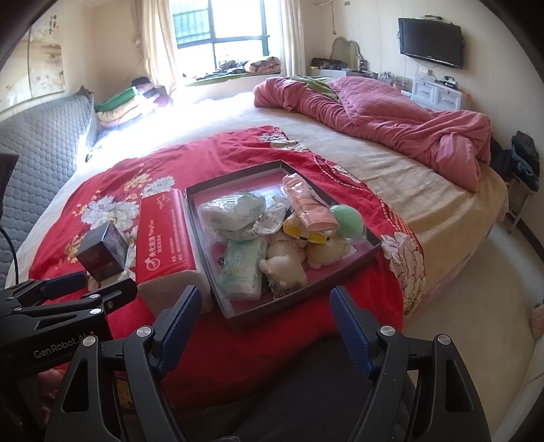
### How much is the distance from the rumpled pink quilt @ <391, 116> to the surface at <234, 156>?
About 592 mm

### How much is the distance from the green ball @ <347, 220> to the green pack @ <243, 269>?
About 137 mm

### How much is the distance from the shallow dark box lid @ <238, 175> to the pink roll @ <306, 204>?
About 245 mm

### How much is the distance from the surface at <225, 201> to the surface at <264, 148>?
About 346 mm

### How much is the distance from the surface at <157, 214> to the surface at <350, 343>?
About 267 mm

### How much is the distance from the surface at <206, 311> to the surface at <263, 366>?
About 95 mm

### i need the depth for the shallow dark box lid @ <238, 175>
About 435 mm

